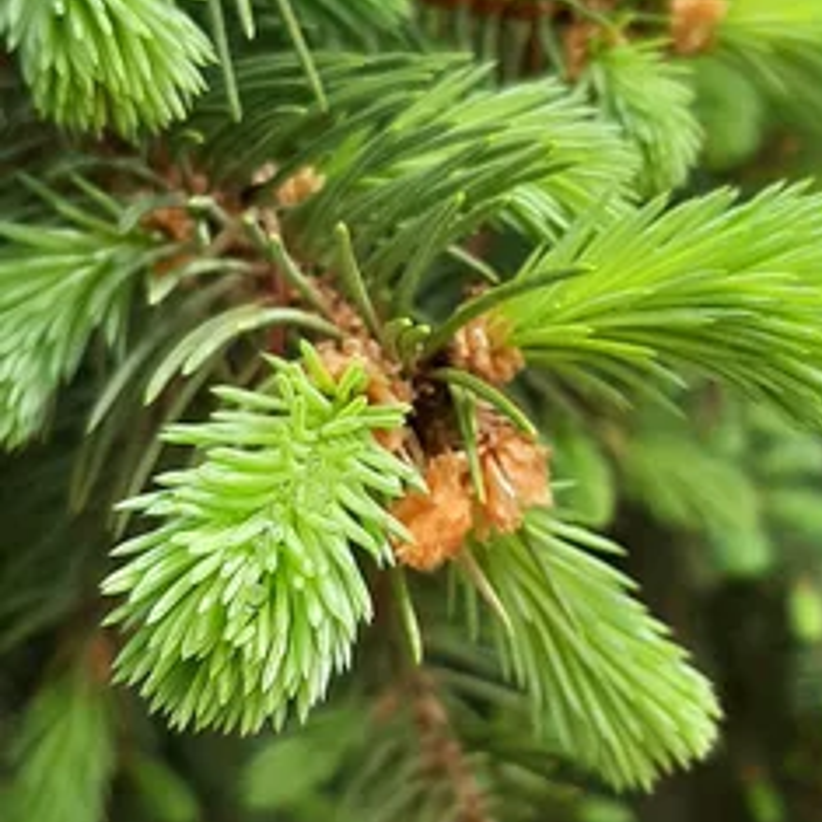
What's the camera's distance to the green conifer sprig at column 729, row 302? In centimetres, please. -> 28.6 cm.
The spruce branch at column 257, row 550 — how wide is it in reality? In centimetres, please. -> It measures about 2.5 cm.
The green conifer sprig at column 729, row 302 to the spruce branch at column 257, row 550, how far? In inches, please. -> My estimate is 2.4 in.
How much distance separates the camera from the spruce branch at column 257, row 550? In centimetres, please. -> Roughly 26.1 cm from the viewpoint.
